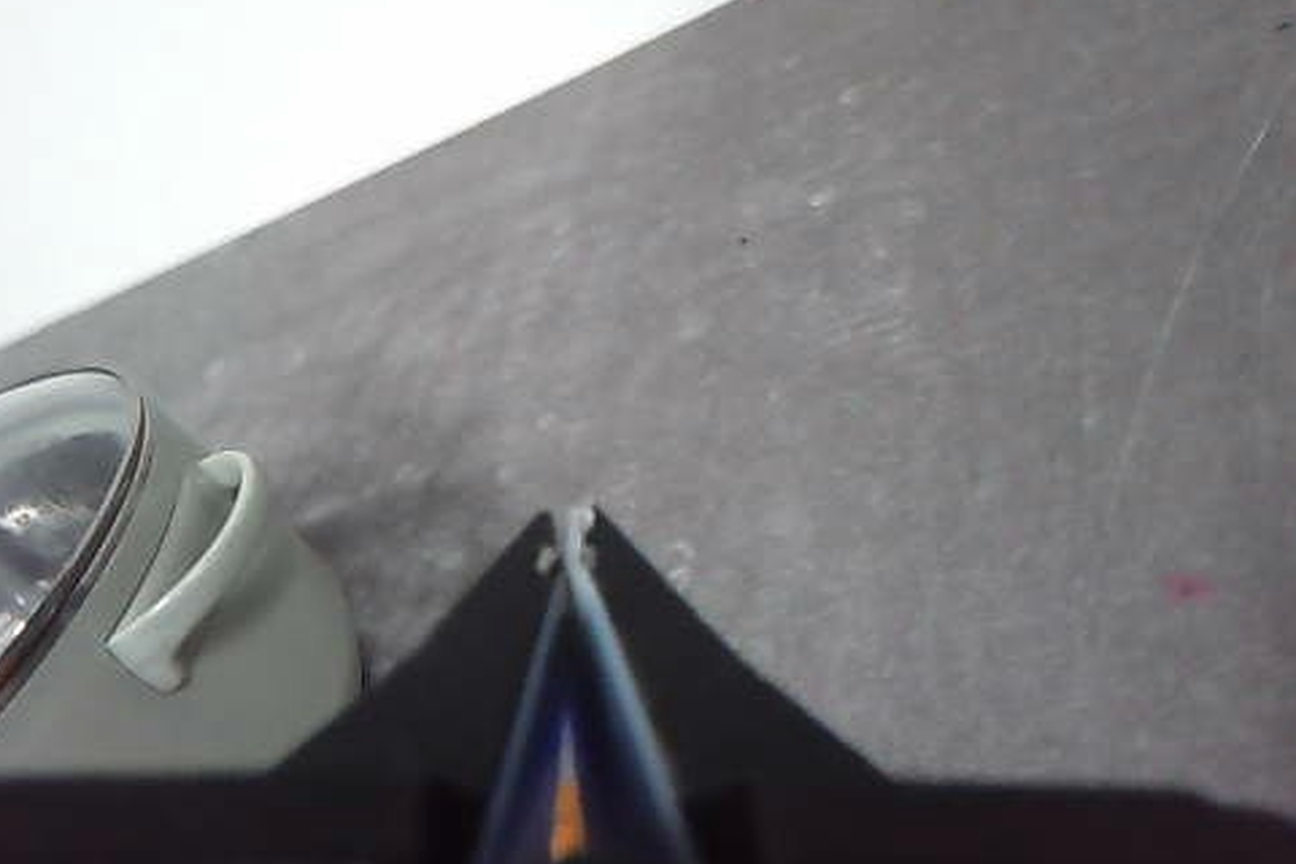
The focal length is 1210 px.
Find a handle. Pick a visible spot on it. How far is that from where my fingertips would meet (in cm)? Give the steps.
Where the fingertips would meet: pixel (568, 541), depth ≈ 13.4 cm
Handle: pixel (155, 627), depth ≈ 33.2 cm
Forward = object depth − fingertip depth = 33.2 − 13.4 = 19.8 cm
Right of the fingertips ≈ -11.2 cm
Down from the fingertips ≈ 6.1 cm
Straight-line distance = √(forward² + right² + down²) = √(19.8² + (-11.2)² + 6.1²) = 23.6 cm
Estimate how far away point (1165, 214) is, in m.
0.42
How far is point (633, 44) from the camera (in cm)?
81.6
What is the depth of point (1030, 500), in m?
0.36
